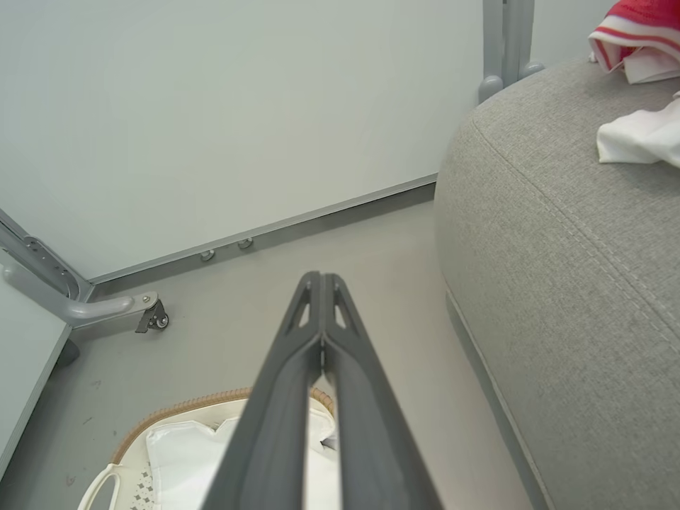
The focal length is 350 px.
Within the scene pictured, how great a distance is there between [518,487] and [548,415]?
8.51 inches

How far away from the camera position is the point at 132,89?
0.525 m

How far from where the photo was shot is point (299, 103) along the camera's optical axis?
58.2 cm

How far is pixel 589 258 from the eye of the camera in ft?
0.717

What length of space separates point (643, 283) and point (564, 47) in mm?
567

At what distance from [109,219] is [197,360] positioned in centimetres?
35.1

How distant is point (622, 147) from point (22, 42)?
726mm

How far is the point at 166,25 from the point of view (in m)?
0.475

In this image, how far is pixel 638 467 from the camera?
0.593 ft

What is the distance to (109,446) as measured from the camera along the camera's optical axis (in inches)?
22.17

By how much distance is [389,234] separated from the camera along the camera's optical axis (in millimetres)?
741

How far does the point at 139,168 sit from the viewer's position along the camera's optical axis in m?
0.617

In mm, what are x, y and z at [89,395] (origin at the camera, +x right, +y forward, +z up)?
(-507, 653, -287)

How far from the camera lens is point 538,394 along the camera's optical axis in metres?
0.263

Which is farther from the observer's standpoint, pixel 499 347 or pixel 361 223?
pixel 361 223

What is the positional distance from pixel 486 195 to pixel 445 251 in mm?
126

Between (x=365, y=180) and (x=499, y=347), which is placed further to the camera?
(x=365, y=180)

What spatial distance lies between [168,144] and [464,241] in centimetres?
52.9

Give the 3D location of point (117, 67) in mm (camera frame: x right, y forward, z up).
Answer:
(-344, 500, 292)

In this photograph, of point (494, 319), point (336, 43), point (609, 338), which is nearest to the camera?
point (609, 338)

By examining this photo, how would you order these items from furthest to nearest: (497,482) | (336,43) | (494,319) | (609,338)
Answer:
1. (336,43)
2. (497,482)
3. (494,319)
4. (609,338)

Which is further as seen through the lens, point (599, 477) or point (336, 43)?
point (336, 43)

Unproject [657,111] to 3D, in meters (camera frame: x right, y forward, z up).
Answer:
(0.214, 0.242, 0.097)
